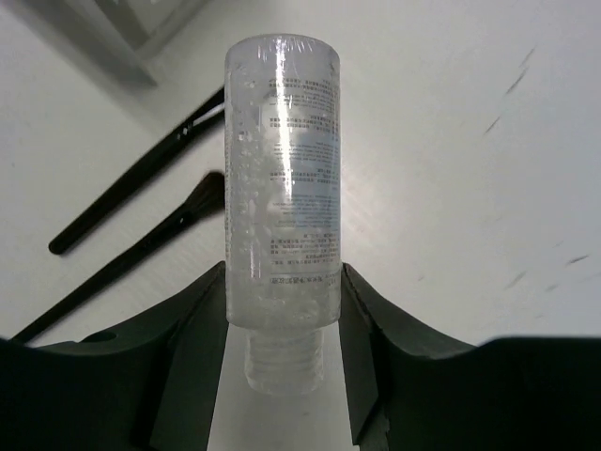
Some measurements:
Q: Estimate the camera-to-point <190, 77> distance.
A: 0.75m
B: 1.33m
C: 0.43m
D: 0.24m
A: D: 0.24m
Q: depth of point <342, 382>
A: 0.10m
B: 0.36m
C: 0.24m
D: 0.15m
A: C: 0.24m
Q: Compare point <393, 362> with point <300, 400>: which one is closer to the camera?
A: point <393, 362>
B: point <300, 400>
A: A: point <393, 362>
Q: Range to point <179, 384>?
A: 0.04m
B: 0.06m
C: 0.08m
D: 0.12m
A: C: 0.08m
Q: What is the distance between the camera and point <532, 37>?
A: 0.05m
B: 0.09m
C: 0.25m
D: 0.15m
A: C: 0.25m
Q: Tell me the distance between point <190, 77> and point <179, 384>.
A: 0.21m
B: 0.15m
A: A: 0.21m
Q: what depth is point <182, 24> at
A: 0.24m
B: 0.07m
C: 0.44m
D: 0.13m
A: A: 0.24m
